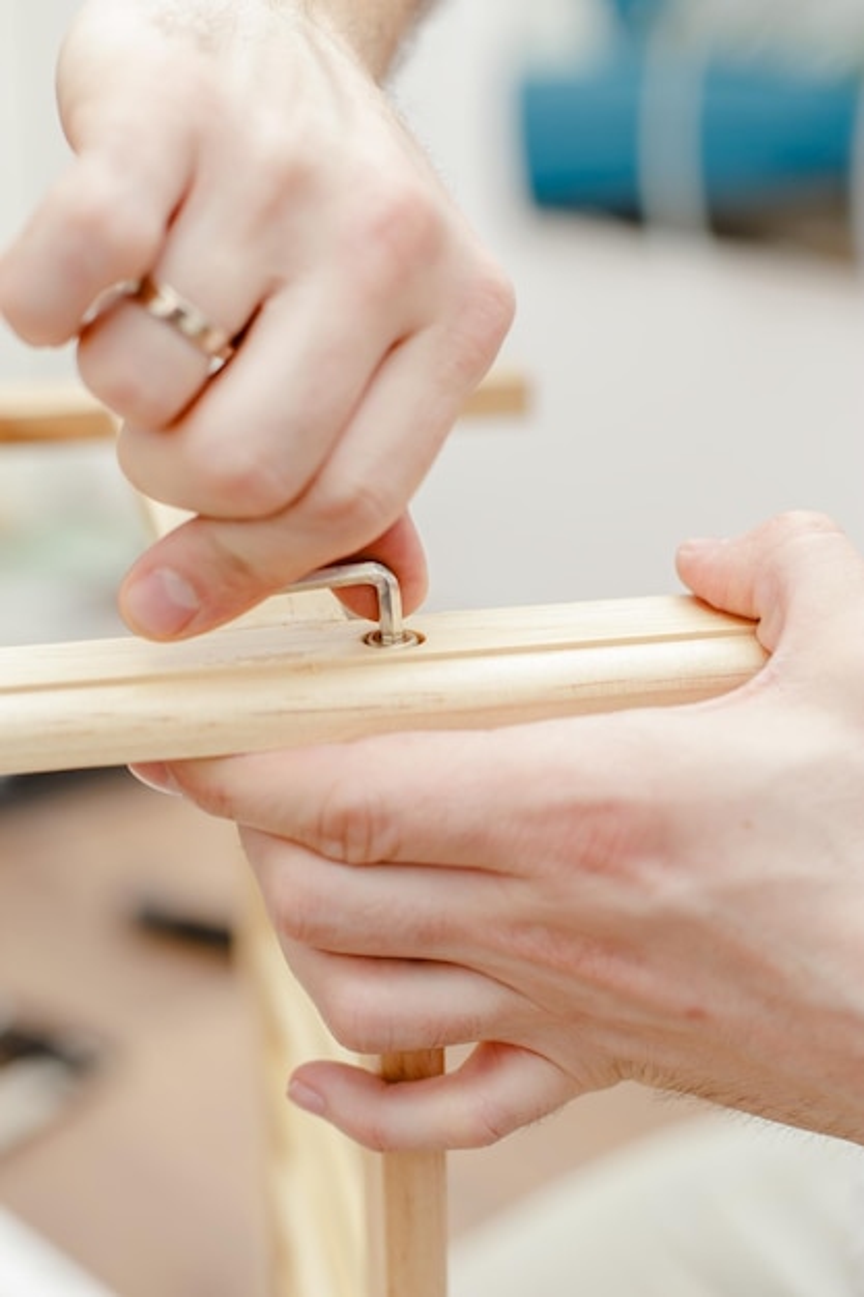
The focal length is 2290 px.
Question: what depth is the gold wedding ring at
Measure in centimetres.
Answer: 37.4

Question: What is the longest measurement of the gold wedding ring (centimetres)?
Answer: 2.0

